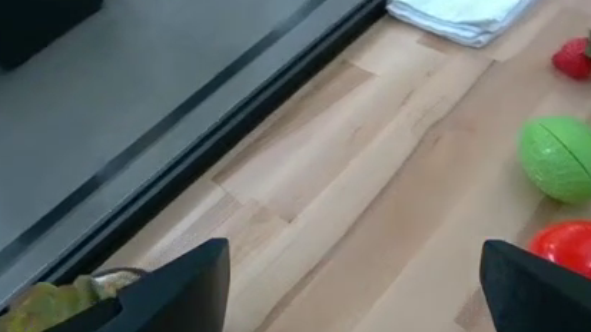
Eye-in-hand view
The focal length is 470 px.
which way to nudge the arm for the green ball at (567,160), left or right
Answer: Pretty sure it's right.
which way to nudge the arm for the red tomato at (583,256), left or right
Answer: Pretty sure it's right.
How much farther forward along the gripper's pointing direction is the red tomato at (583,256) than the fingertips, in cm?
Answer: 12.1 centimeters from the fingertips.
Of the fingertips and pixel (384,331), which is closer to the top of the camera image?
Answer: The fingertips are closer to the top edge than pixel (384,331).
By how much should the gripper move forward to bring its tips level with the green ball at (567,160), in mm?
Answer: About 172 millimeters, forward only.
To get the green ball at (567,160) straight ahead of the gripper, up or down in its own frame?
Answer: Move down.
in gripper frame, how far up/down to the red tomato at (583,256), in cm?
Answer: It's 6.8 centimeters down.
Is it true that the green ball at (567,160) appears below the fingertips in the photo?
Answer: No.
